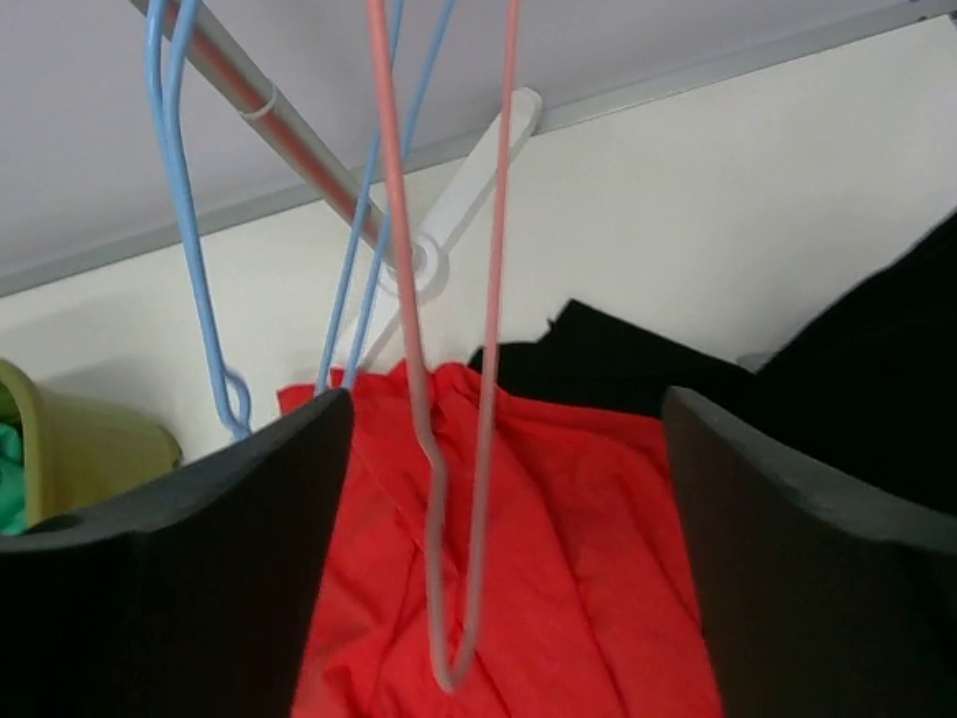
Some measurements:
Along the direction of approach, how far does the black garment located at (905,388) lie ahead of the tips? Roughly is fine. Looks like 8 centimeters.
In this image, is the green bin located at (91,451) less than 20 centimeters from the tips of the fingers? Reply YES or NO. NO.
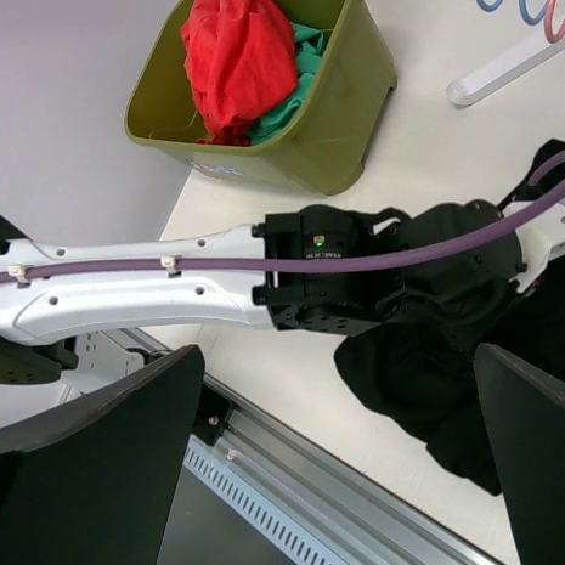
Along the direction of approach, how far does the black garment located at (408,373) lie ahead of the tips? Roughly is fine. Looks like 18 centimeters.
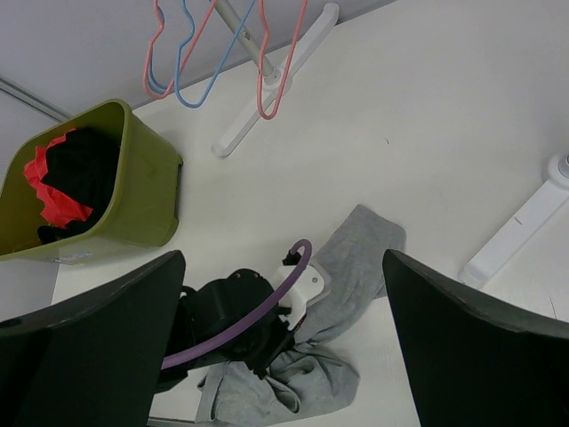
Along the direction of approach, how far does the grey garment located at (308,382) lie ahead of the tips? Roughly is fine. Looks like 4 centimeters.
